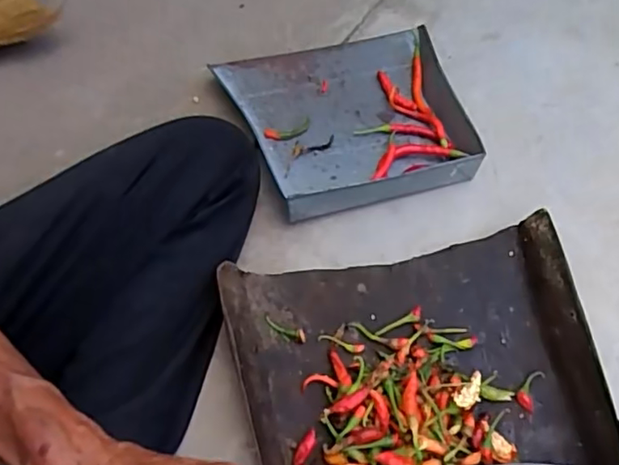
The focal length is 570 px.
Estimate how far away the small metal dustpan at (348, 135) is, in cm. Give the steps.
Edge pixels: (210, 66), (484, 157)
Physical size ≈ 37.7 cm
Size in the image = √((484 - 210)² + (157 - 66)²) = 289 px
Depth = focal length · physical size / size in the image = 570 · 37.7 / 289 = 74.4 cm
